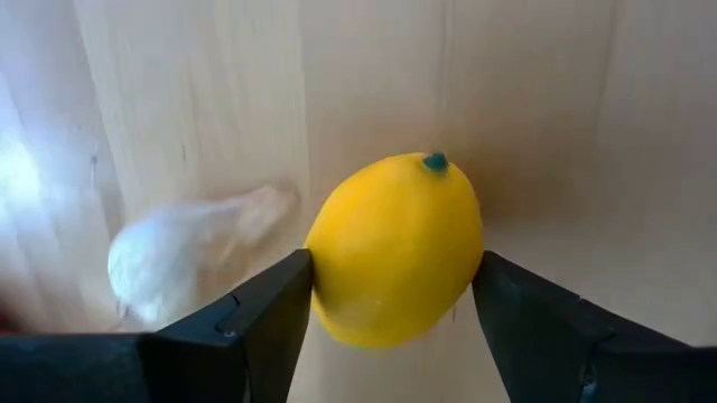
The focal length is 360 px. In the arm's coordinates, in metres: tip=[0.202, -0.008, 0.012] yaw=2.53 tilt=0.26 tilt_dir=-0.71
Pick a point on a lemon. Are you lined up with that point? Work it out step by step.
Lemon: pixel (394, 249)
Going straight down, the gripper lands at: (395, 268)
Offset right in the picture ≈ 0.002 m
Offset up in the picture ≈ 0.014 m
Picture right, in the arm's axes = (cos(yaw), sin(yaw)) = (cos(2.53), sin(2.53)) = (-0.819, 0.574)
Picture up, in the arm's axes = (-sin(yaw), cos(yaw)) = (-0.574, -0.819)
Move = offset right × picture right + offset up × picture up = 0.002 × (-0.819, 0.574) + 0.014 × (-0.574, -0.819) = (-0.010, -0.010) m
Target = tip + move = (0.202, -0.008) + (-0.010, -0.010) = (0.192, -0.018) m
Length of the move = √((-0.010)² + (-0.010)²) = 0.014 m
Lined up (within 0.02 m)? 0.014 < 0.02, so yes
